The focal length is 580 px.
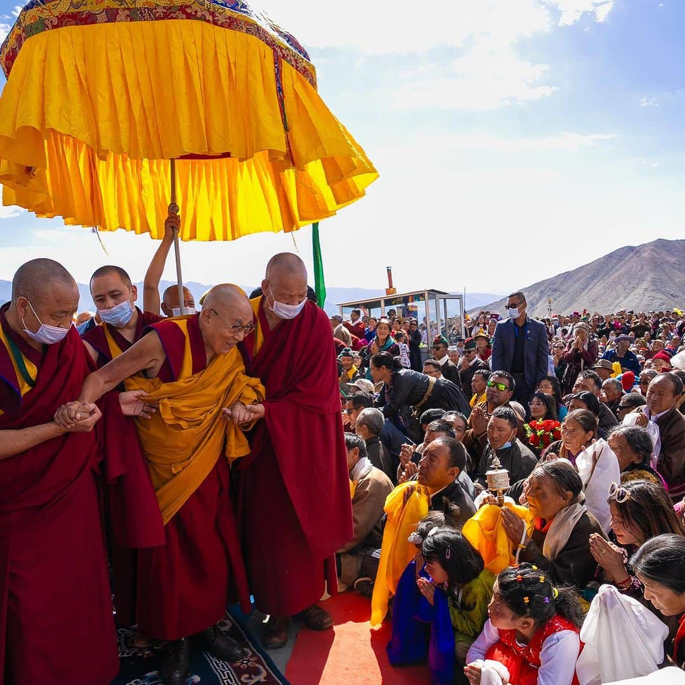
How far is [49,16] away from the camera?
2650 mm

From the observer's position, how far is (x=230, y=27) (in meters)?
2.75

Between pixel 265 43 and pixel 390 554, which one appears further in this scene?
pixel 390 554

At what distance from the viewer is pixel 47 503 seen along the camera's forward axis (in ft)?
7.89

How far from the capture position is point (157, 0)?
264 cm

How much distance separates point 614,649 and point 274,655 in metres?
1.69

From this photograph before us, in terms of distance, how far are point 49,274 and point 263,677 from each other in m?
2.13

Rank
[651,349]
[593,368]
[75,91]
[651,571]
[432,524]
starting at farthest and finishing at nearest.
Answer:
[651,349], [593,368], [432,524], [75,91], [651,571]

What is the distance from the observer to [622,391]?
274 inches

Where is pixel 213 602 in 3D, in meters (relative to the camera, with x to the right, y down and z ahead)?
(-0.65, 1.30, 2.91)

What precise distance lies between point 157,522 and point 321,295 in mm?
1986

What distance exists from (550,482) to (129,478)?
82.5 inches

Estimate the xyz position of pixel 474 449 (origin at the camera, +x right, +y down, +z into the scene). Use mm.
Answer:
(1170, 950, 5168)

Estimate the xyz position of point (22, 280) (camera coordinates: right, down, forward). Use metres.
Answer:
(-1.29, -0.25, 2.34)

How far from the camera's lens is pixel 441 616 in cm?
286

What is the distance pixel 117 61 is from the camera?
2635mm

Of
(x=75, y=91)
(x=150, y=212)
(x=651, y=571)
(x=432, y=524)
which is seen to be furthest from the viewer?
(x=150, y=212)

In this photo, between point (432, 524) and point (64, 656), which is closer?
point (64, 656)

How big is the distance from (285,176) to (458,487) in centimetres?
230

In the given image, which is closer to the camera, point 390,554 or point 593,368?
point 390,554

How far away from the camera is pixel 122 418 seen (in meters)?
2.68

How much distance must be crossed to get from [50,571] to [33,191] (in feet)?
6.26

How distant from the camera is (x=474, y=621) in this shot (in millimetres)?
2850
